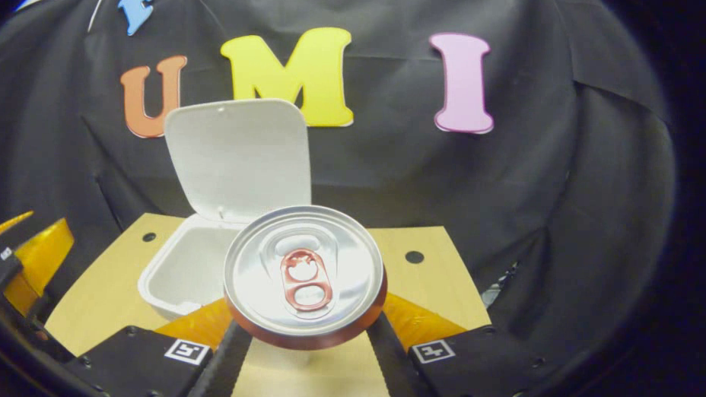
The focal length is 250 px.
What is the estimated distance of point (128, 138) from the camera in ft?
1.777

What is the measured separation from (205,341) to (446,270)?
2.108 feet

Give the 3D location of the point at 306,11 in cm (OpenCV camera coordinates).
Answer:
(-8.9, -53.6, 43.0)

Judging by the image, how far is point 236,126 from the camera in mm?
242

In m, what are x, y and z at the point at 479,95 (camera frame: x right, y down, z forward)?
(0.336, -0.281, 0.499)

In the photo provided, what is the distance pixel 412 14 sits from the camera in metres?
0.426

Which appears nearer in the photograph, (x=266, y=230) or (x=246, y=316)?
(x=246, y=316)

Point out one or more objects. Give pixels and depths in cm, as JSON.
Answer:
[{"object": "pop can", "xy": [306, 274], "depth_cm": 8.7}, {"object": "open bin", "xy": [180, 274], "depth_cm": 25.6}]

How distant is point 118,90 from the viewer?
450mm

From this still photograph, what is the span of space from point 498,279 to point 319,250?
42.52 inches

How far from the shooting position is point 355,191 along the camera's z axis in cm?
66.8

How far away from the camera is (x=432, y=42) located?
0.455m

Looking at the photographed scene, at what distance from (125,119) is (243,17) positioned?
0.573 metres

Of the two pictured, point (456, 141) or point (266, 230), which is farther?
point (456, 141)

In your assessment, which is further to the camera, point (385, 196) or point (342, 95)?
point (385, 196)

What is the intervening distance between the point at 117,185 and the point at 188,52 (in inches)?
26.73

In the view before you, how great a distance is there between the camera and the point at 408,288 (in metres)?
0.552

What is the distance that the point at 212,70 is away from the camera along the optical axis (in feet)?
1.612
